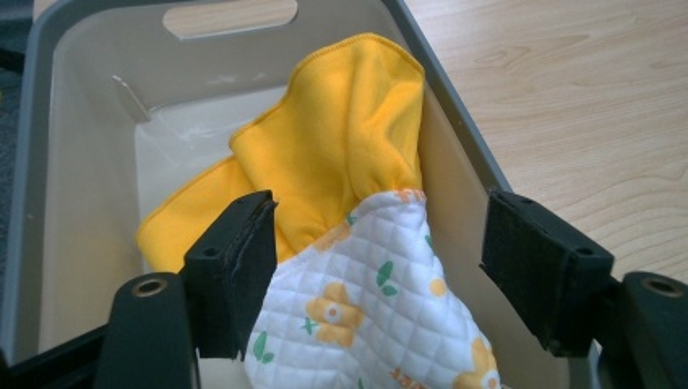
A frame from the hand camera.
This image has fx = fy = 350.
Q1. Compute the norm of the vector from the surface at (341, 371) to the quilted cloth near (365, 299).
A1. Roughly 4.1 cm

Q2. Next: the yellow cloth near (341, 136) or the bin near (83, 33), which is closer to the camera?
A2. The yellow cloth

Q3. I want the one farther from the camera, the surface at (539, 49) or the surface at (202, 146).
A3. The surface at (539, 49)

